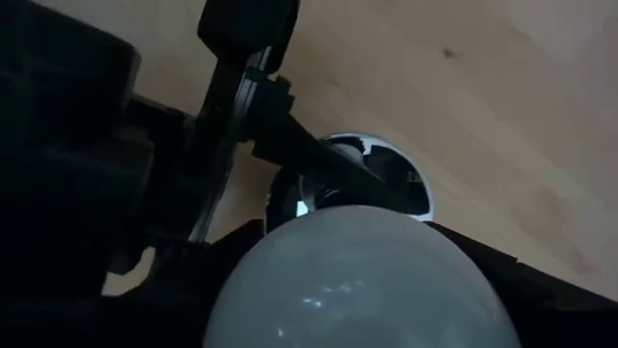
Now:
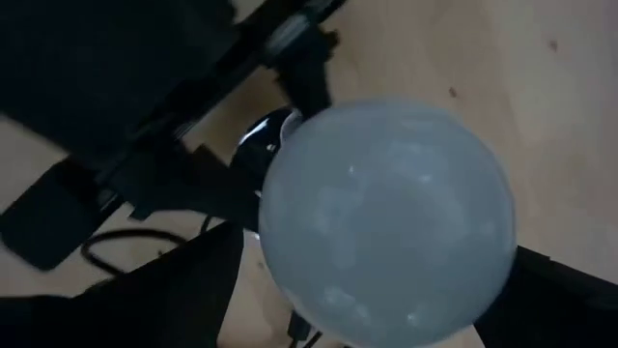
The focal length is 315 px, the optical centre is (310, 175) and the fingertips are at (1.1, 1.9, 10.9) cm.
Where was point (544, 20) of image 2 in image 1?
out of view
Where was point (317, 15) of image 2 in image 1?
[260, 73]
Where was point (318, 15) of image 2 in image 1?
[262, 73]
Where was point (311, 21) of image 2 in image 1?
[257, 80]
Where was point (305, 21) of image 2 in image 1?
[252, 82]
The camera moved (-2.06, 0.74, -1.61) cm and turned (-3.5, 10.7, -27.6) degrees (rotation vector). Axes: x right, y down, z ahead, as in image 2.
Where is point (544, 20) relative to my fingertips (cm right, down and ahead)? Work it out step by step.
Same point in image 1: out of view, so can't triangulate
Depth by eye ≈ 19.6 cm
Right of the camera ≈ 14.8 cm
Down from the camera ≈ -9.8 cm
From the fingertips = (right, down, depth) - fingertips = (14.8, -9.8, 19.6) - (1.1, 1.9, 10.9) = (13.7, -11.7, 8.7) cm
Is that point where the fingertips would close? no
